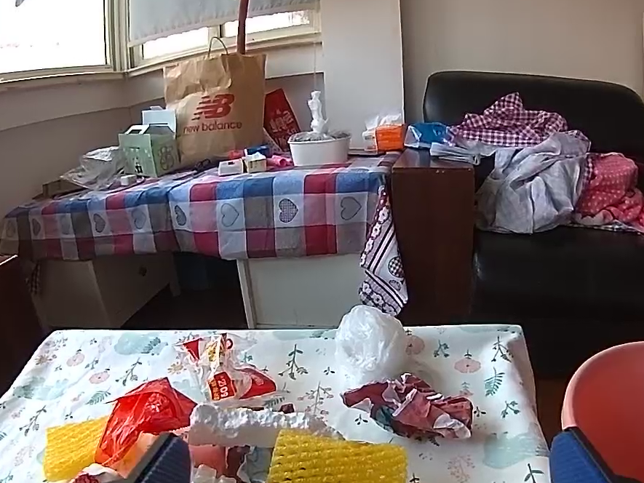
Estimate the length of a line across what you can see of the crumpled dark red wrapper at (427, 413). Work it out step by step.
Real span: about 8.2 cm
Edge pixels: (362, 386), (472, 432)
Span in pixels = sqrt((472 - 362)^2 + (432 - 386)^2) = 119 px
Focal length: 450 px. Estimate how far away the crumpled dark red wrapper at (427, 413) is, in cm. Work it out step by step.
Depth = focal length * real span / span in pixels = 450 * 8.2 / 119 = 31.0 cm
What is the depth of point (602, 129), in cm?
127.1
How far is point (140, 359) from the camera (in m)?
0.413
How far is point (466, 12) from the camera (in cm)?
134.7
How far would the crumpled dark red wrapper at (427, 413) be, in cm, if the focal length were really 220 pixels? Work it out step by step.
Depth = focal length * real span / span in pixels = 220 * 8.2 / 119 = 15.2 cm
